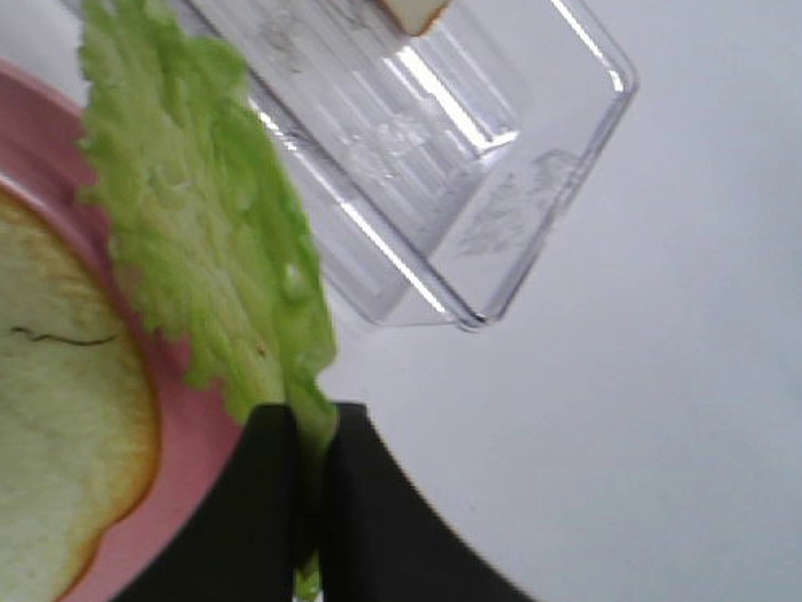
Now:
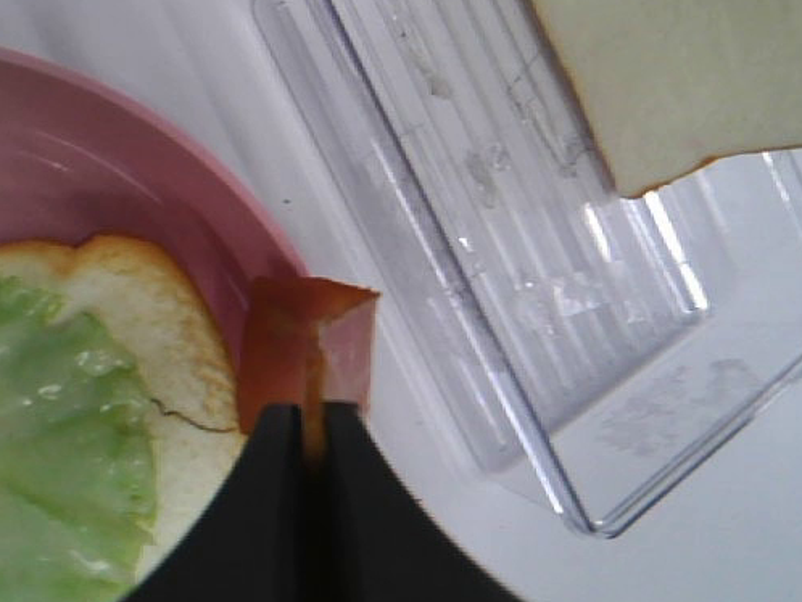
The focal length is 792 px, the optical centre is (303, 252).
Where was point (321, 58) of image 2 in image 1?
out of view
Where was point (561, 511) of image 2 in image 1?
[452, 318]
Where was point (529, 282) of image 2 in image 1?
[355, 135]
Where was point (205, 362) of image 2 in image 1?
[62, 278]
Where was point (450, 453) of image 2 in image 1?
[334, 313]
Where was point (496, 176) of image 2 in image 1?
[296, 41]
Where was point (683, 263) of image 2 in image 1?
[481, 86]
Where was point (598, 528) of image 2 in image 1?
[486, 318]
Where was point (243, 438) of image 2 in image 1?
[129, 341]
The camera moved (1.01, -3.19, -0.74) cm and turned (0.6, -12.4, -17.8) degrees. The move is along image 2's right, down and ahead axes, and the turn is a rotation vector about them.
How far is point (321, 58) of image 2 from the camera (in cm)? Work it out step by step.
Same point in image 1: out of view, so can't triangulate
Depth by eye ≈ 25.3 cm
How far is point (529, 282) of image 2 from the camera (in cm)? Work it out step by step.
Same point in image 1: (355, 135)
Lens distortion: small
With the camera's turn undone = (355, 135) rotated by (-0.6, 12.4, 17.8) degrees = (564, 188)
Disparity in y = 188 − 282 = -94 px
Pixels from centre = 188 − 252 = -64 px
Depth = (focal length × move down − pixels from centre × move ahead) ÷ disparity = (792 × (-3.19) − (-64) × (-0.74)) ÷ (-94) = (-2526.48 − 47.36) ÷ (-94) = -2573.84 ÷ (-94) = 27.4 cm
